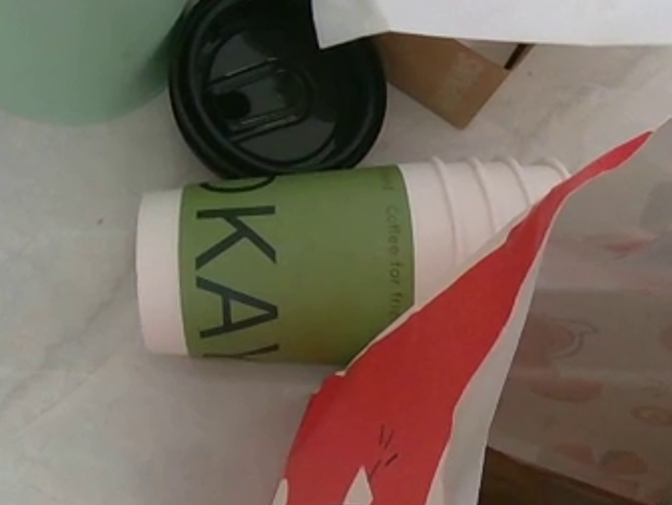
Point (445, 42) lies at roughly 33.1 centimetres from the camera.
Point (246, 422) appears at a camera distance of 32.8 centimetres.
Relative to the camera, point (32, 388) sits at a depth of 31.8 centimetres.
The camera sees point (74, 88) at a depth of 32.2 centimetres.
The picture puts point (419, 104) at a depth of 38.2 centimetres.
